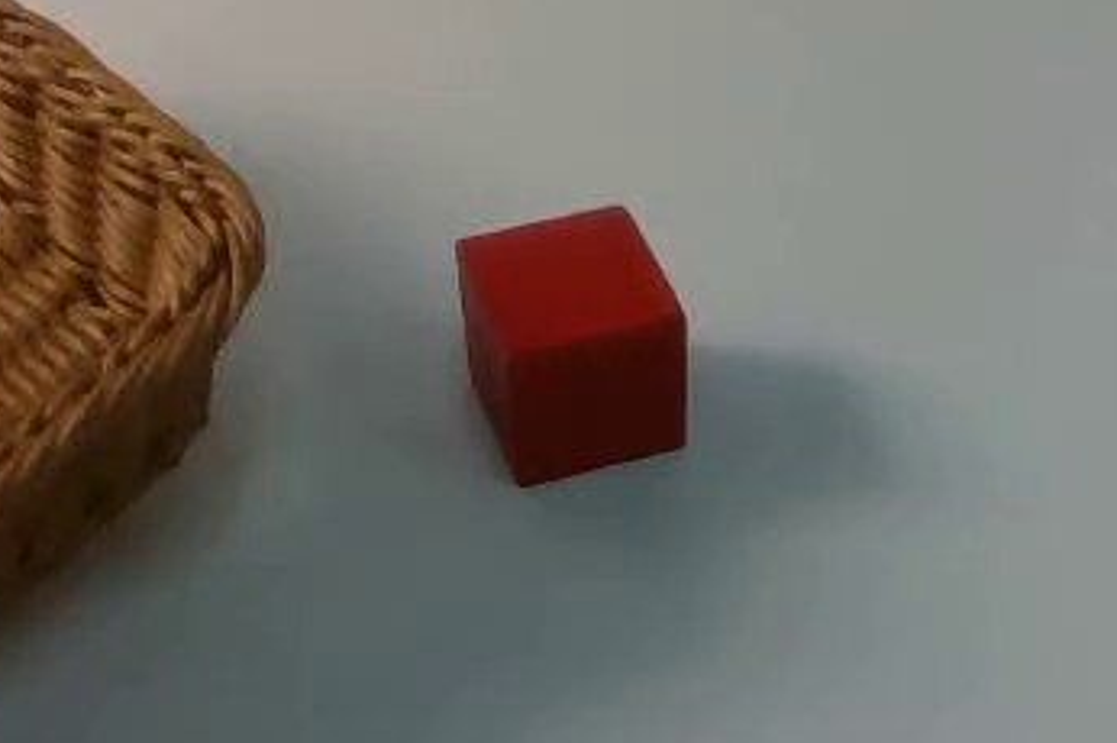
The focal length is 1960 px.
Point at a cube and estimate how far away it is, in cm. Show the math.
Position in the image: (579, 331)
Edges: (549, 219), (605, 465)
Span in pixels = sqrt((605 - 549)^2 + (465 - 219)^2) = 252 px
True span: about 6.8 cm
Depth = focal length * true span / span in pixels = 1960 * 6.8 / 252 = 52.9 cm
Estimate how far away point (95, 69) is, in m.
0.515
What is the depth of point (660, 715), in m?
0.483
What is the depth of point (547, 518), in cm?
52.8
